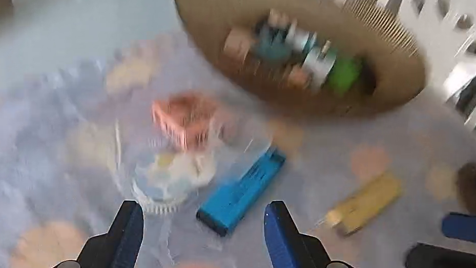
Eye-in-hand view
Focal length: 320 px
Prompt: Which way along the image's horizontal axis does the golden bowl at (384,42) need to go to meet the pink box at (186,116)? Reply with left or right.
Response: left

Prompt: Up or down in the image: which way must the golden bowl at (384,42) move to reach the pink box at (186,116)?
Response: down

Prompt: With fingers that open to 2 in, is the blue box at (243,186) too wide for the gripper to close around it?
Response: No.

